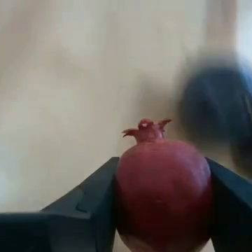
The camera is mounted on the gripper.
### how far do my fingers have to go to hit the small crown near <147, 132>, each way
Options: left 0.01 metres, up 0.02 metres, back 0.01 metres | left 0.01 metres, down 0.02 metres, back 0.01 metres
left 0.01 metres, up 0.02 metres, back 0.01 metres

